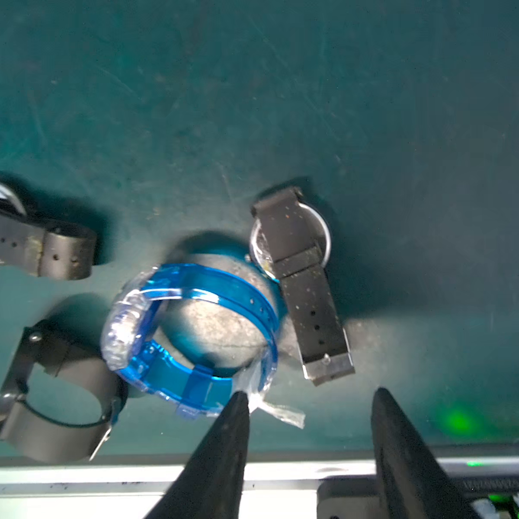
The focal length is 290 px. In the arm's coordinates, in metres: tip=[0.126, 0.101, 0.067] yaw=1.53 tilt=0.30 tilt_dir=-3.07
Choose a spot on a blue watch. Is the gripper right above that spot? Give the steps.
Blue watch: at (135, 355)
Spot straight below the gripper: (316, 353)
Offset right in the picture ≈ -0.083 m
Offset up in the picture ≈ 0.000 m
Picture right, in the arm's axes = (cos(yaw), sin(yaw)) = (cos(1.53), sin(1.53)) = (0.041, 0.999)
Picture up, in the arm's axes = (-sin(yaw), cos(yaw)) = (-0.999, 0.041)
Move = offset right × picture right + offset up × picture up = -0.083 × (0.041, 0.999) + 0.000 × (-0.999, 0.041) = (-0.003, -0.083) m
Goal = tip + move = (0.126, 0.101) + (-0.003, -0.083) = (0.123, 0.018) m
Distance to move = √((-0.003)² + (-0.083)²) = 0.083 m
Lined up (within 0.02 m)? 0.083 ≥ 0.02, so no
